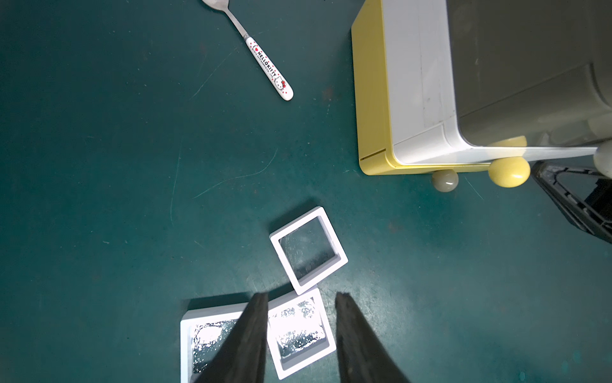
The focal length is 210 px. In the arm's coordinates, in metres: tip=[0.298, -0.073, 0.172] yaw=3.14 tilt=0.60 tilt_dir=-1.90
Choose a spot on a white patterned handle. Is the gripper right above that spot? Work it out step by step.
White patterned handle: pixel (281, 85)
Where the gripper would land: (275, 249)
Offset right in the picture ≈ 0.007 m
Offset up in the picture ≈ 0.178 m
Picture right, in the arm's axes = (cos(yaw), sin(yaw)) = (cos(3.14), sin(3.14)) = (-1.000, 0.002)
Picture up, in the arm's axes = (-sin(yaw), cos(yaw)) = (-0.002, -1.000)
Move = offset right · picture right + offset up · picture up = 0.007 · (-1.000, 0.002) + 0.178 · (-0.002, -1.000) = (-0.007, -0.178) m
Goal = tip + move = (0.298, -0.073) + (-0.007, -0.178) = (0.291, -0.251) m
Length of the move = √((-0.007)² + (-0.178)²) = 0.178 m
Lined up (within 0.02 m)? 0.178 ≥ 0.02, so no
